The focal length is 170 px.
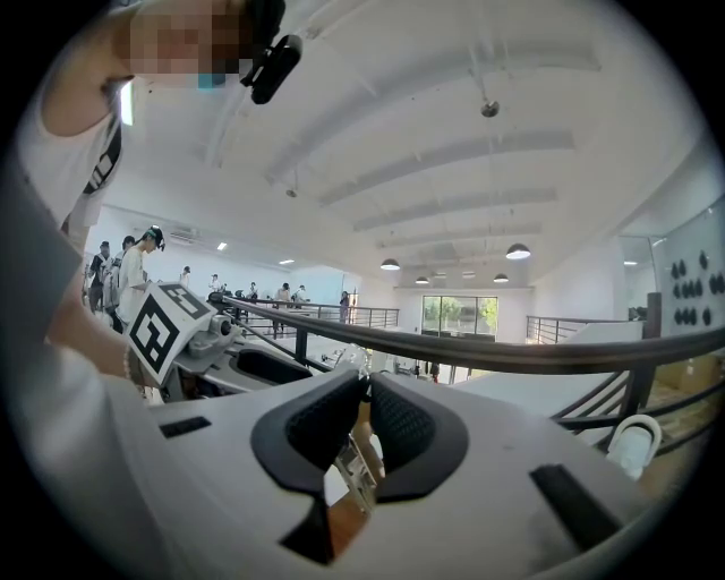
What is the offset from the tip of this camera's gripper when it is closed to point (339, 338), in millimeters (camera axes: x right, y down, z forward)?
(-95, 183, 630)

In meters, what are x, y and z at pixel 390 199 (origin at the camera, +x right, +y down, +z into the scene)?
(0.710, -2.158, 4.018)

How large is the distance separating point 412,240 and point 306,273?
423.7 centimetres

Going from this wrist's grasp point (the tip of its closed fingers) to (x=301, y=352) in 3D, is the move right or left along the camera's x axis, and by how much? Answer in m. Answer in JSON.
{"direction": "left", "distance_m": 0.343}

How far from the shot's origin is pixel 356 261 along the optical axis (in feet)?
20.340

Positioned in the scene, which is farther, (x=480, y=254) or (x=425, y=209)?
(x=480, y=254)

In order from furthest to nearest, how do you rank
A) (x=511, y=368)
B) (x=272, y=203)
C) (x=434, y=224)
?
(x=434, y=224) > (x=272, y=203) > (x=511, y=368)

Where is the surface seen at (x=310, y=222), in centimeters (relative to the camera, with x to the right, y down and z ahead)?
(-164.1, -201.2, 516.8)

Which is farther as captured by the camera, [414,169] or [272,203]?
[272,203]

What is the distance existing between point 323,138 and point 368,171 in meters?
1.194

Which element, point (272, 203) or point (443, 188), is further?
point (272, 203)

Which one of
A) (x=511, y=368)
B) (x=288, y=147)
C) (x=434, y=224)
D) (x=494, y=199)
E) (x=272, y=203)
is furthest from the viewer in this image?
(x=434, y=224)

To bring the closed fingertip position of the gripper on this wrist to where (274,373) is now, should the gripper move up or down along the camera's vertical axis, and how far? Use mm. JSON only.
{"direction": "down", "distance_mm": 60}

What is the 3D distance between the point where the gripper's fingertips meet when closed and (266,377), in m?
0.153

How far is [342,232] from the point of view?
5.878m

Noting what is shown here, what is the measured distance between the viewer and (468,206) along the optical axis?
3.498 metres

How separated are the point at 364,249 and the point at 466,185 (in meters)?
4.055

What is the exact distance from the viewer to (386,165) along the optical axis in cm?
302.3

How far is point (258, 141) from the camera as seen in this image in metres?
2.230

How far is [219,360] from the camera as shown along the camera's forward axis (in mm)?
136

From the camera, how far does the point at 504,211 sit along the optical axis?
325.0 cm

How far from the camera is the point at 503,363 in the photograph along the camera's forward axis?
0.365 meters

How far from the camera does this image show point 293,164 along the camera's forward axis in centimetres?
290.4

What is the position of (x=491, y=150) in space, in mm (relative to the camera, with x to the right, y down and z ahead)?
(2179, -2288, 2005)

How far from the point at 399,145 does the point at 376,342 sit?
3.348 m

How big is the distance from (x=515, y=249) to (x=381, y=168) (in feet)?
10.417

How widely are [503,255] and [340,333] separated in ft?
21.570
